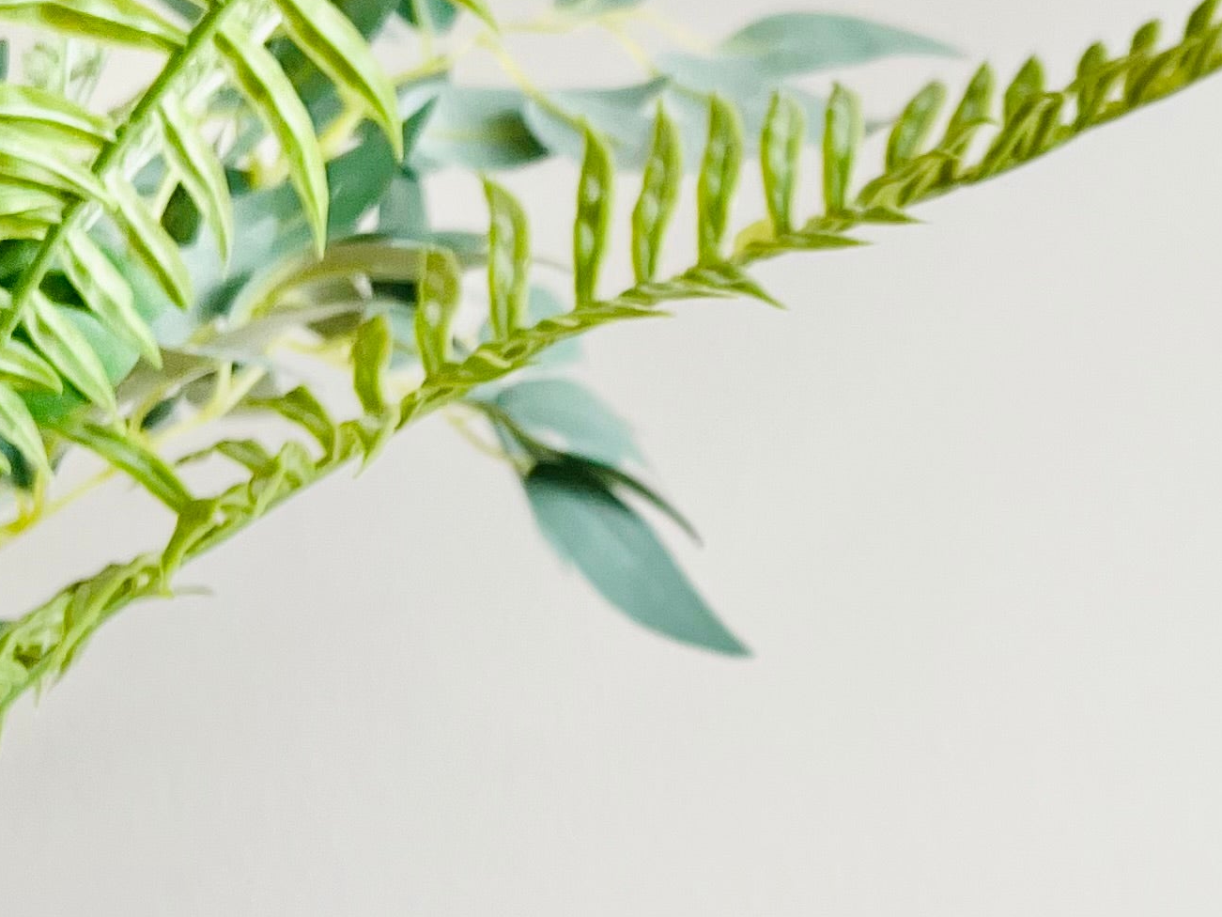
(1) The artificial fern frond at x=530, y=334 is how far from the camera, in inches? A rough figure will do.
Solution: 22 inches.
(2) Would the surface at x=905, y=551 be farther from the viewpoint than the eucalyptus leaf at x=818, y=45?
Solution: Yes.
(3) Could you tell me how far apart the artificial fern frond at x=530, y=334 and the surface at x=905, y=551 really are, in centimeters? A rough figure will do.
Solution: 28 centimeters.
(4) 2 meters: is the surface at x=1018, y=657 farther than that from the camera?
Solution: No.
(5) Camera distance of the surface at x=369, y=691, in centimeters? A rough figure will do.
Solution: 83 centimeters.
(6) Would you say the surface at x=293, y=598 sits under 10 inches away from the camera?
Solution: No.
